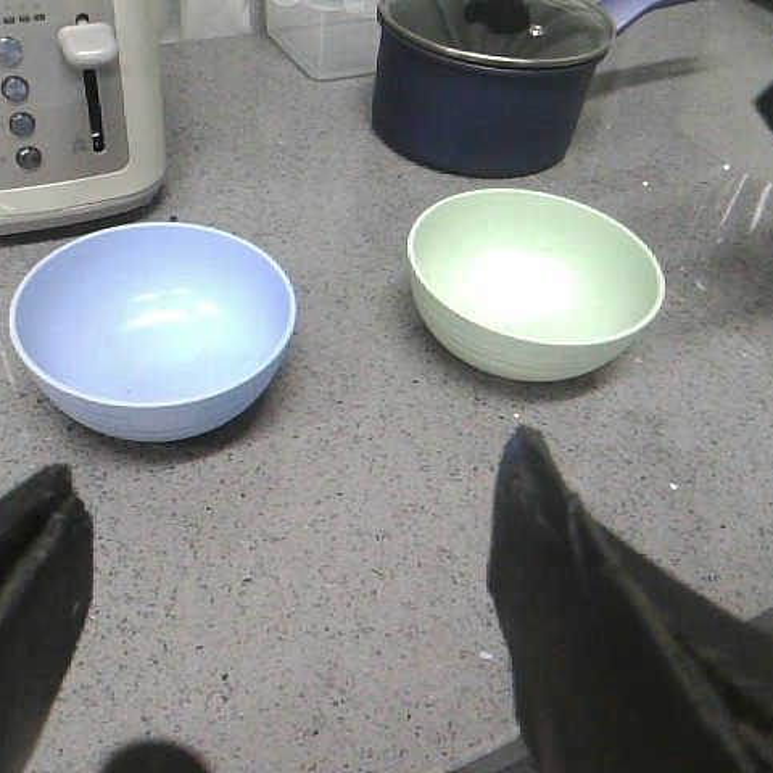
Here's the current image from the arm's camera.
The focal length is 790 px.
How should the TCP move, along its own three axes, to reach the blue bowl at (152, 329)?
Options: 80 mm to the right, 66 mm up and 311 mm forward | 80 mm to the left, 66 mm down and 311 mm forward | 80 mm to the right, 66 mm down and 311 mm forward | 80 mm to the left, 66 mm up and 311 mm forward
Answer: 80 mm to the left, 66 mm down and 311 mm forward
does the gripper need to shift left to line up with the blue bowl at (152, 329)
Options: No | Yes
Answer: Yes
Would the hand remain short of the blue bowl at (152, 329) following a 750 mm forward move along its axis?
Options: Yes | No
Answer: No
